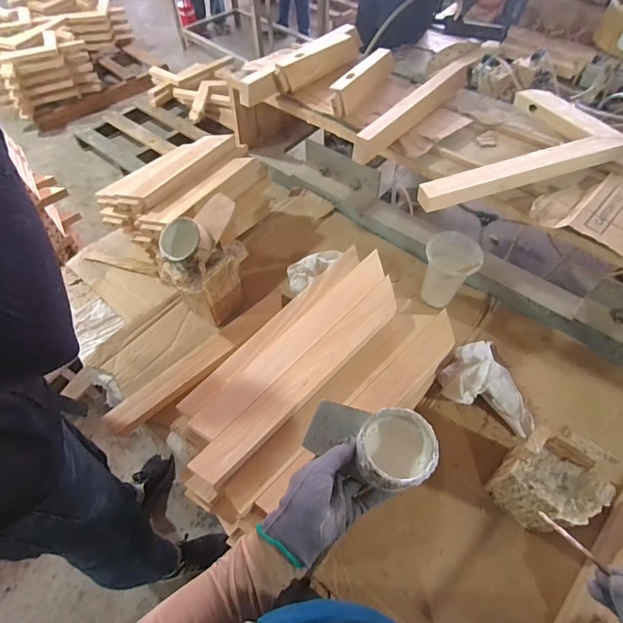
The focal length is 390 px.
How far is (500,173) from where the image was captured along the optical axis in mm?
741

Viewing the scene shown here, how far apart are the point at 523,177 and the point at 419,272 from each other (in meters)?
0.298

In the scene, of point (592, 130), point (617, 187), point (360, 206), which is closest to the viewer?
point (617, 187)

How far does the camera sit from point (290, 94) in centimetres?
99.7

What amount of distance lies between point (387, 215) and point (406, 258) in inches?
5.77

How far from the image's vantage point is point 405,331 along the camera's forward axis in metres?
0.669

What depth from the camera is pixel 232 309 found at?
0.874m

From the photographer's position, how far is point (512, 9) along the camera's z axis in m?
1.399

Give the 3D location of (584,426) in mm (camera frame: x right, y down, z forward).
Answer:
(525, 222, 719)

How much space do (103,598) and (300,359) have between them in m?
1.217

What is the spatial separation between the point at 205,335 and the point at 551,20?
1.904 metres

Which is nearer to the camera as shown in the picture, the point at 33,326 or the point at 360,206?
the point at 33,326

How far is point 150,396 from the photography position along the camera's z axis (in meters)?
0.754

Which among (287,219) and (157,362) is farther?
(287,219)

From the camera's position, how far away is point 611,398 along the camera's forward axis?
29.83 inches

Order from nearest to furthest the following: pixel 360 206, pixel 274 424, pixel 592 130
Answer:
pixel 274 424 < pixel 592 130 < pixel 360 206

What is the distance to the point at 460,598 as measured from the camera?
574 mm

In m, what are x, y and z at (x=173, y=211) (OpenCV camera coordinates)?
(-0.301, -0.214, 0.873)

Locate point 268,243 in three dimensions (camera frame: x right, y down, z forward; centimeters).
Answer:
(-11.3, -17.4, 103.7)

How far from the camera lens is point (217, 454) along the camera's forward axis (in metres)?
0.514

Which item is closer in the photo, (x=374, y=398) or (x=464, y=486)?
(x=374, y=398)

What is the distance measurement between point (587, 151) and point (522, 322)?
0.353m

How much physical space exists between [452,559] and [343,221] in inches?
31.80
